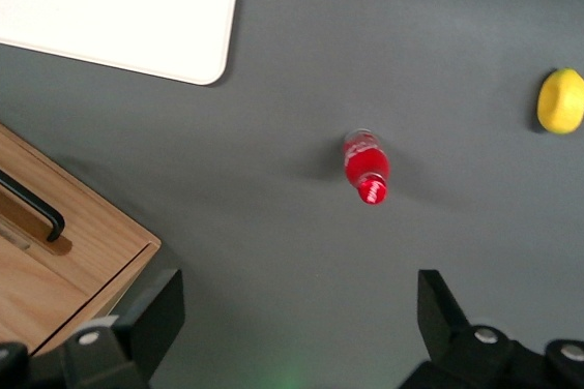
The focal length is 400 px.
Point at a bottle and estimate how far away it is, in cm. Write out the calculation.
Location: (365, 160)
Opposite edges: (345, 167), (388, 167)
Apparent size = 388 − 345 = 43 px
Real size ≈ 4.9 cm
Distance from the camera = focal length × real size / apparent size = 400 × 4.9 / 43 = 45.6 cm
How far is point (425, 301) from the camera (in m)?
0.131
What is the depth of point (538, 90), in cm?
55.2
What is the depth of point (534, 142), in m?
0.568
